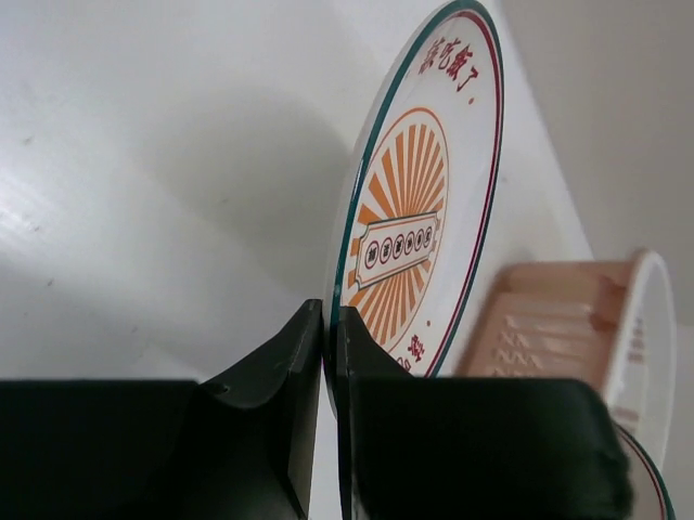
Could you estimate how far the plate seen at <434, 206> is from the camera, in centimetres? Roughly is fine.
22 centimetres
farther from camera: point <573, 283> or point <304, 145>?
point <573, 283>
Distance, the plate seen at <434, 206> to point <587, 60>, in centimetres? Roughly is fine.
45 centimetres
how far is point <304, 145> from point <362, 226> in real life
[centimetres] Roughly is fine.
17 centimetres
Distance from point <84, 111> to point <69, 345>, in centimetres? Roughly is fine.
12 centimetres
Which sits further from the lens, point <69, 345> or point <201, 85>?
point <201, 85>
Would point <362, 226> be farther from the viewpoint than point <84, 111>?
no
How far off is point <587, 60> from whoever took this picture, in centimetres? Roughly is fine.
52 centimetres
